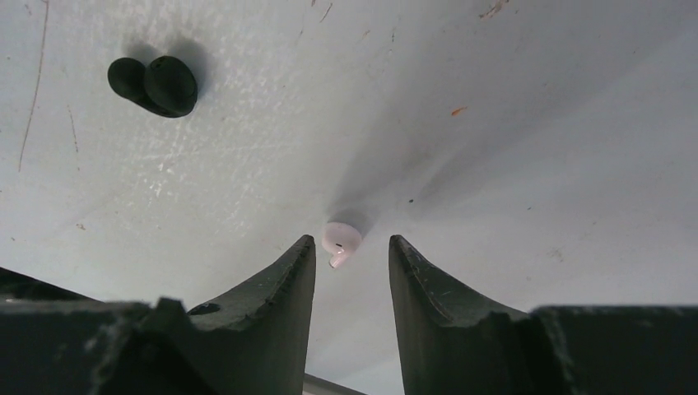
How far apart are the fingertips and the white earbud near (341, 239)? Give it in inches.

0.5 in

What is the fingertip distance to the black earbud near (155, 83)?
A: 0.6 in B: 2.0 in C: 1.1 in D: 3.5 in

D

